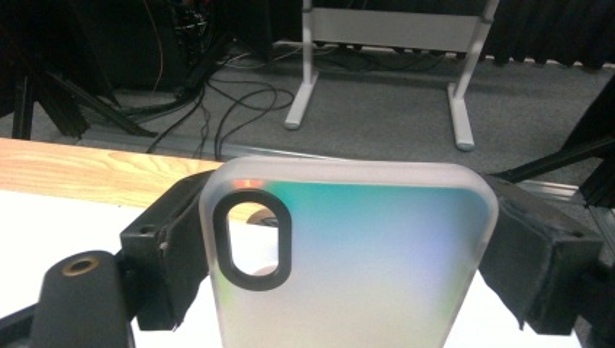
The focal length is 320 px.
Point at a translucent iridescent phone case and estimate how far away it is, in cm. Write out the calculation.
Pixel: (388, 222)
Opposite edges: (208, 253), (482, 253)
Size in the image = 482 − 208 = 274 px
True size ≈ 6.5 cm
Distance = focal length × true size / size in the image = 320 × 6.5 / 274 = 7.6 cm
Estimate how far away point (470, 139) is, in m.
1.305
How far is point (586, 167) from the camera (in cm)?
125.6
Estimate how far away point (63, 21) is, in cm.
115.1
